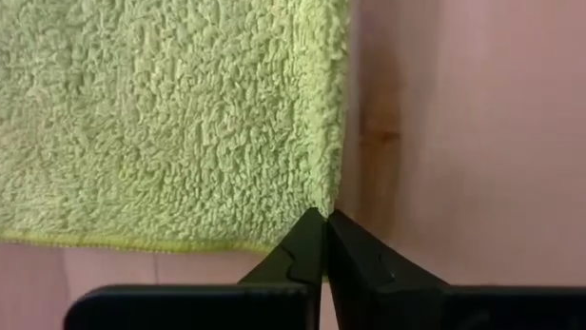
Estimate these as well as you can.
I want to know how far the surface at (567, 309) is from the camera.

3.4cm

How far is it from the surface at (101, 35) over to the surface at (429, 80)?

12.1cm

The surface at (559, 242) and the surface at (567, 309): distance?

9.9cm

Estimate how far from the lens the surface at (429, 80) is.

11.0cm

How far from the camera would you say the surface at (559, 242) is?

10.8cm

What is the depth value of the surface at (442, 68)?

10.9cm

